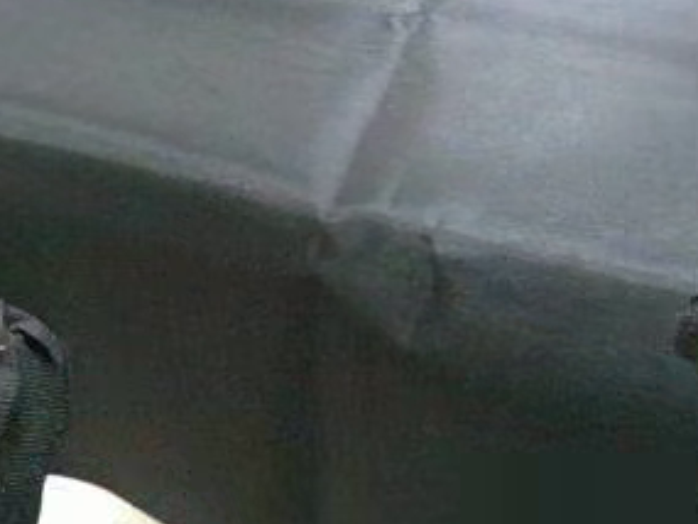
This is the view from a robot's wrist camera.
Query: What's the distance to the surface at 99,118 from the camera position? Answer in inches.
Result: 9.4 inches
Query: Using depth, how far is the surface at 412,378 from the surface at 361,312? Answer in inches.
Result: 0.7 inches
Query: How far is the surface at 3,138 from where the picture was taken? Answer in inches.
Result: 9.3 inches
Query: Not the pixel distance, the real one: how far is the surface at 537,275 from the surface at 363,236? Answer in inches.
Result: 1.5 inches
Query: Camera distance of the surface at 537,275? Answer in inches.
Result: 8.1 inches
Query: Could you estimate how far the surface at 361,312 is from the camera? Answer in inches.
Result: 8.5 inches
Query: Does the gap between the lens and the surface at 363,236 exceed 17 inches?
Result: No
